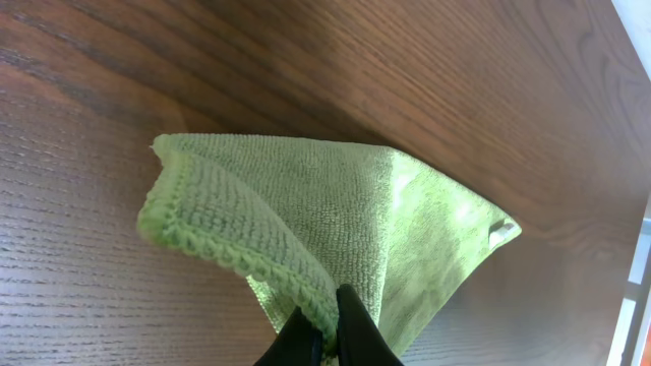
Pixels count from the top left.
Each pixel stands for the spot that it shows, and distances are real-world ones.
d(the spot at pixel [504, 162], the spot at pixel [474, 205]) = 8.0 centimetres
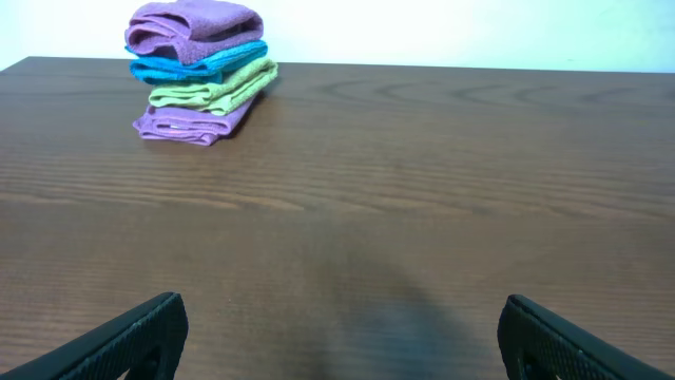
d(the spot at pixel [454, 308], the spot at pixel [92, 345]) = 23.9 centimetres
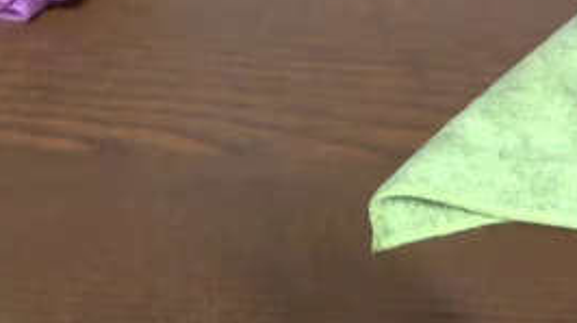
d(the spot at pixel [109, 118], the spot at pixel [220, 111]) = 5.4 centimetres
